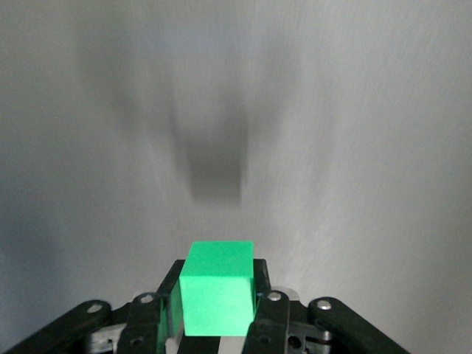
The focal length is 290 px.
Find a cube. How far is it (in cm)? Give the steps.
Position in the image: (217, 274)
Endpoints: (217, 241), (217, 335)
Apparent size = 335 - 241 = 94 px
Physical size ≈ 4.5 cm
Depth = focal length × physical size / apparent size = 290 × 4.5 / 94 = 13.9 cm
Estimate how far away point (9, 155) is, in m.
0.219
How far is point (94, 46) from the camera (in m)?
0.186
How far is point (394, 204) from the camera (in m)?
0.206
